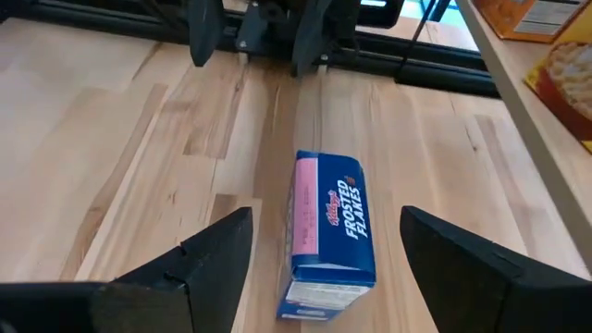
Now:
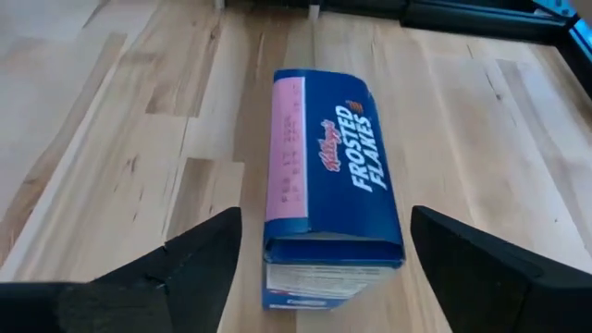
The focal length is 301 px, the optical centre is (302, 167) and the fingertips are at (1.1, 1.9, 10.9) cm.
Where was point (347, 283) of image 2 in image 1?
[341, 297]
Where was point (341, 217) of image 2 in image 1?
[338, 255]
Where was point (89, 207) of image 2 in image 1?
[140, 231]
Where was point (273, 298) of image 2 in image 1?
[287, 307]
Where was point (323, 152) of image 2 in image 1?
[328, 212]
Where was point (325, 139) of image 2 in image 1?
[330, 203]
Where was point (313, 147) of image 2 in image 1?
[322, 209]
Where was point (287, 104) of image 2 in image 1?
[305, 178]
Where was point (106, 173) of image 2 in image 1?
[153, 204]
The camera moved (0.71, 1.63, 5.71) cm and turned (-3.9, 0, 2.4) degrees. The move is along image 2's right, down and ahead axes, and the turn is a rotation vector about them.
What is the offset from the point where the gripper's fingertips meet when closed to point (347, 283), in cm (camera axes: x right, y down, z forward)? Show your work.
Same point in image 1: (341, 297)
Lens distortion: small
Corrected for the turn = (341, 297) rotated by (3.9, 0, -2.4) degrees = (345, 272)
Parallax in y = 272 - 283 = -11 px
Pixels from centre = 272 - 167 = 105 px
Depth = (focal length * move down - pixels from centre * move ahead) / parallax = (301 * 1.63 - 105 * 5.71) / (-11) = (490.63 - 599.55) / (-11) = -108.92 / (-11) = 9.9 cm
Right of the camera = (x - centre x) * depth / focal length = (347 - 302) * 9.9 / 301 = 1.5 cm
Down from the camera = (y - centre y) * depth / focal length = (283 - 167) * 9.9 / 301 = 3.8 cm
Offset = (right, down, depth) - fingertips = (1.5, 3.8, 9.9) - (1.1, 1.9, 10.9) = (0.4, 1.9, -1.0) cm
Between the fingers? maybe
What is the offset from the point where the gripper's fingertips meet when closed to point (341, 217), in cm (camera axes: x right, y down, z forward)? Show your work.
Same point in image 1: (338, 255)
Lens distortion: small
Corrected for the turn = (338, 255) rotated by (3.9, 0, -2.4) degrees = (341, 232)
Parallax in y = 232 - 217 = 15 px
Pixels from centre = 232 - 167 = 65 px
Depth = (focal length * move down - pixels from centre * move ahead) / parallax = (301 * 1.63 - 65 * 5.71) / 15 = (490.63 - 371.15) / 15 = 119.48 / 15 = 8.0 cm
Right of the camera = (x - centre x) * depth / focal length = (341 - 302) * 8.0 / 301 = 1.0 cm
Down from the camera = (y - centre y) * depth / focal length = (217 - 167) * 8.0 / 301 = 1.3 cm
Offset = (right, down, depth) - fingertips = (1.0, 1.3, 8.0) - (1.1, 1.9, 10.9) = (-0.1, -0.6, -2.9) cm
Between the fingers? maybe
